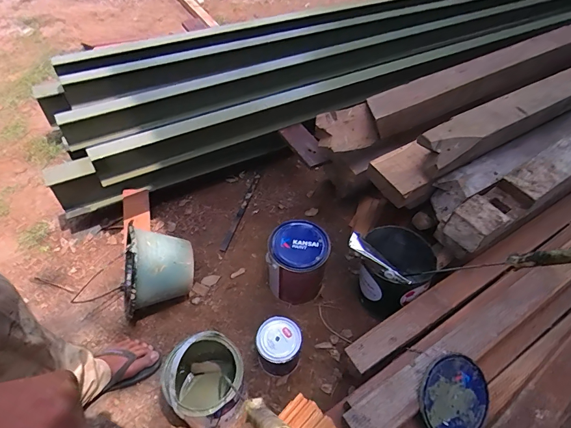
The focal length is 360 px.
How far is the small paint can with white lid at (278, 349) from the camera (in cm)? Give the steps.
Opposite edges: (278, 316), (278, 376)
Real span ≈ 15.2 cm
Span in pixels = 376 - 316 = 60 px
Distance from the camera = focal length · real span / span in pixels = 360 · 15.2 / 60 = 91.2 cm
